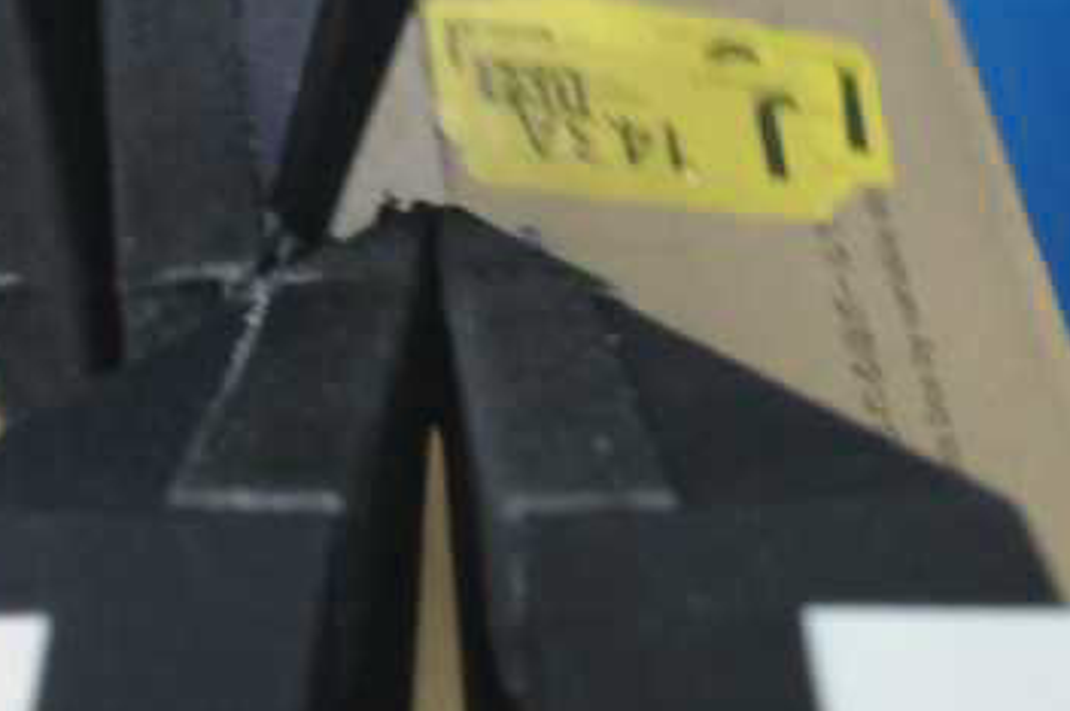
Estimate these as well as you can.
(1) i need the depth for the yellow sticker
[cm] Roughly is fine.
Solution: Around 24 cm.
